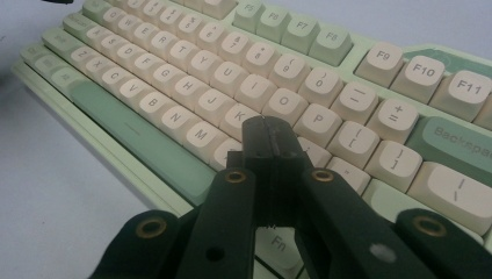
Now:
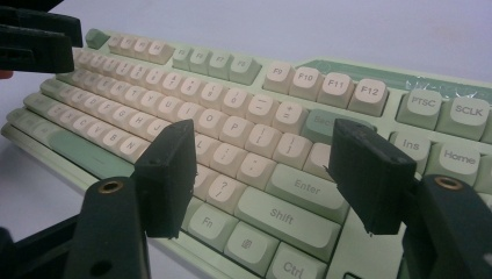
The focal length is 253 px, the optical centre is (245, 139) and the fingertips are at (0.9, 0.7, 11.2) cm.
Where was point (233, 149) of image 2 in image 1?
[316, 148]
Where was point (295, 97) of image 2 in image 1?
[398, 93]
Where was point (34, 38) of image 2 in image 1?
out of view
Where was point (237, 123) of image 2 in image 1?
[322, 115]
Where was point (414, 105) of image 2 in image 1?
out of view
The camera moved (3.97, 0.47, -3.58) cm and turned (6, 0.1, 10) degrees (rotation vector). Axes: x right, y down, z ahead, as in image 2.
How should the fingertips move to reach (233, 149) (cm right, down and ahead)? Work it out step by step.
In image 1: (316, 148)
Lens distortion: small
Without the rotation = (316, 148) rotated by (-6, -0.1, -10) degrees = (319, 162)
Disparity in x = 319 - 233 = 86 px
Pixels from centre = 319 - 245 = 74 px
Depth = (focal length * move right - pixels from centre * move ahead) / disparity = (253 * 3.97 - 74 * (-3.58)) / 86 = (1004.41 - (-264.92)) / 86 = 1269.33 / 86 = 14.8 cm
Right of the camera = (x - centre x) * depth / focal length = (233 - 245) * 14.8 / 253 = -0.7 cm
Down from the camera = (y - centre y) * depth / focal length = (149 - 139) * 14.8 / 253 = 0.6 cm
From the fingertips = (right, down, depth) - fingertips = (-0.7, 0.6, 14.8) - (0.9, 0.7, 11.2) = (-1.6, -0.1, 3.6) cm
Is that point where the fingertips would close? no
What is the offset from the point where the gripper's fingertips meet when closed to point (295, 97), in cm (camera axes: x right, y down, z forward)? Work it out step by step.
In image 1: (398, 93)
Lens distortion: small
Without the rotation = (398, 93) rotated by (-6, -0.1, -10) degrees = (387, 95)
Disparity in x = 387 - 295 = 92 px
Pixels from centre = 387 - 245 = 142 px
Depth = (focal length * move right - pixels from centre * move ahead) / disparity = (253 * 3.97 - 142 * (-3.58)) / 92 = (1004.41 - (-508.36)) / 92 = 1512.77 / 92 = 16.4 cm
Right of the camera = (x - centre x) * depth / focal length = (295 - 245) * 16.4 / 253 = 3.2 cm
Down from the camera = (y - centre y) * depth / focal length = (97 - 139) * 16.4 / 253 = -2.7 cm
From the fingertips = (right, down, depth) - fingertips = (3.2, -2.7, 16.4) - (0.9, 0.7, 11.2) = (2.3, -3.4, 5.2) cm
Is that point where the fingertips would close? no
